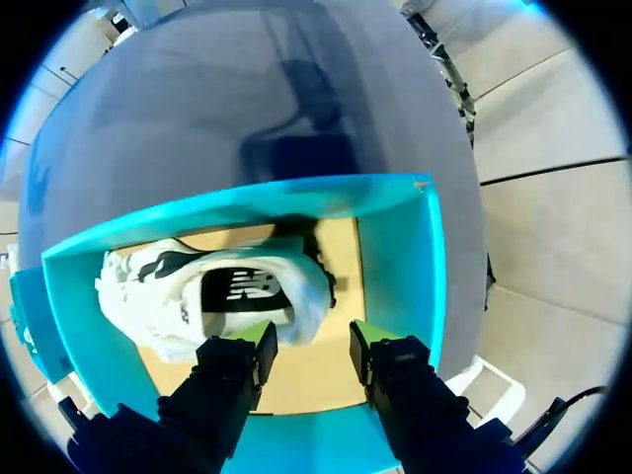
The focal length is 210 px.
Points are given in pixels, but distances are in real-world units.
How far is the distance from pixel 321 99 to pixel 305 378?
371mm

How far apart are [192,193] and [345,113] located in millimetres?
218

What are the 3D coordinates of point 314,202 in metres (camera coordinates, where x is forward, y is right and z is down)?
(0.122, 0.000, -0.023)

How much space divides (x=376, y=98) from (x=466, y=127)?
1.498m

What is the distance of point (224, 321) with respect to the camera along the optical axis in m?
0.184

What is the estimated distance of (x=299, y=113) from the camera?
22.7cm

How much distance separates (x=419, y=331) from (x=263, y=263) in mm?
118

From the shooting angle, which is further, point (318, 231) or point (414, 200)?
point (318, 231)

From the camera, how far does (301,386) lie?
0.236m

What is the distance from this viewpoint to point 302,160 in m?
0.230

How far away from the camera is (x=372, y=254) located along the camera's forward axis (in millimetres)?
199

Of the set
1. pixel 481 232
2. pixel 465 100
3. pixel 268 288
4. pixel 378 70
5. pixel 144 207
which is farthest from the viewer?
pixel 465 100

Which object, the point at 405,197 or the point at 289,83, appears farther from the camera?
the point at 289,83

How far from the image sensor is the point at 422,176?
97mm

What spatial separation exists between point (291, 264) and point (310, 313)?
0.039 meters

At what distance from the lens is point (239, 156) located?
0.729 ft

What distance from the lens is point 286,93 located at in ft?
0.734

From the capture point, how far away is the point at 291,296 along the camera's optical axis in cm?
11.4

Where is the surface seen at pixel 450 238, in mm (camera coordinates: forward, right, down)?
(254, 196, -5)

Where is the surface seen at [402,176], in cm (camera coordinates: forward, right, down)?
(9.7, 4.5, -3.4)

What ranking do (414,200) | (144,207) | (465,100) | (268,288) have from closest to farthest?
(414,200), (268,288), (144,207), (465,100)

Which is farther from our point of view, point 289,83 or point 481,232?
point 481,232

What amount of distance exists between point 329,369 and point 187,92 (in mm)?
446
